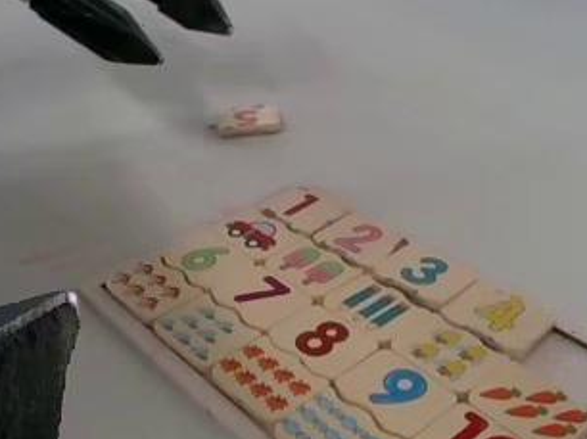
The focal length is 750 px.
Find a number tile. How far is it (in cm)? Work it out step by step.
Location: (509, 321)
Endpoints: (463, 294), (540, 340)
Size in the image = √((540 − 463)² + (340 − 294)²) = 90 px
True size ≈ 3.5 cm
Distance = focal length × true size ÷ size in the image = 750 × 3.5 ÷ 90 = 29.2 cm
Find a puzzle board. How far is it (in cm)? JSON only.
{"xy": [438, 420], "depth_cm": 24.4}
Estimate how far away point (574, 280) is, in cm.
30.1
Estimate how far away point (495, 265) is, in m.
0.313
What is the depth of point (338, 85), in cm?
47.8
